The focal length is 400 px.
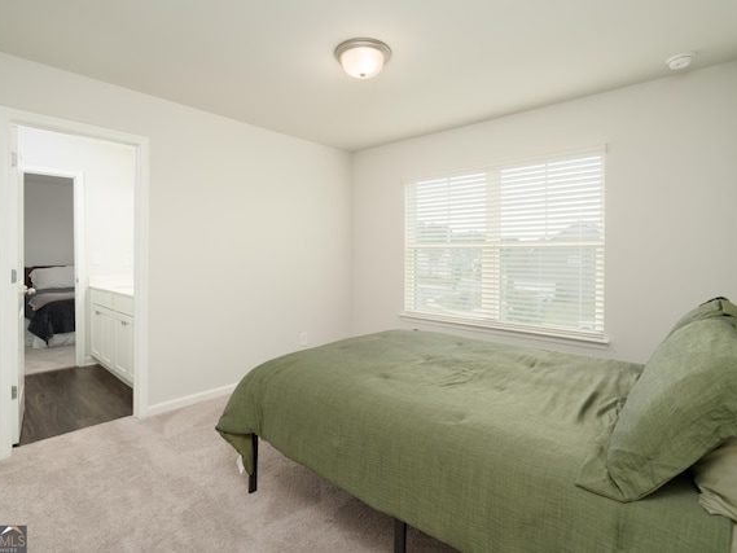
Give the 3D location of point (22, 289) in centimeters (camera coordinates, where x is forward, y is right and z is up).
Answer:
(272, -242, -9)

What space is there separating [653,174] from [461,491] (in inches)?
104

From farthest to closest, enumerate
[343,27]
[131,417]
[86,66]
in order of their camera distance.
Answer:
1. [131,417]
2. [86,66]
3. [343,27]

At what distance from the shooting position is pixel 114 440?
264cm

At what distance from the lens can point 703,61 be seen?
2.51 metres

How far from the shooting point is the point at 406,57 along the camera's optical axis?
243 cm

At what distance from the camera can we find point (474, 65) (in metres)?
2.54

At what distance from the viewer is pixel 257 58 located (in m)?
2.43

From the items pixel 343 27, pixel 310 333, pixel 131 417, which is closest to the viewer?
pixel 343 27

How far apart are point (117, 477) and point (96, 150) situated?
3.68 m

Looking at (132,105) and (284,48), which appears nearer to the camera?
(284,48)

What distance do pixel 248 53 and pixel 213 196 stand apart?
4.51 ft

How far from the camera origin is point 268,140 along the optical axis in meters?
3.82

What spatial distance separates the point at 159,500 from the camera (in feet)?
6.57

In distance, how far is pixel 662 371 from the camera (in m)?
1.23

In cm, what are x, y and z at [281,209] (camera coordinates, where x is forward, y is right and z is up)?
(396, -87, 67)

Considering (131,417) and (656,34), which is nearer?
(656,34)

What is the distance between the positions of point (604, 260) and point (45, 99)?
4.00 meters

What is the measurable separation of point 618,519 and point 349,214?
398cm

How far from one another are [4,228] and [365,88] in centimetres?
249

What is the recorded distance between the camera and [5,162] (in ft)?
7.74

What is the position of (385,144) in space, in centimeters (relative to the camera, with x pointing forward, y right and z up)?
(433, 18, 143)

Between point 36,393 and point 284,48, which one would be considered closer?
point 284,48
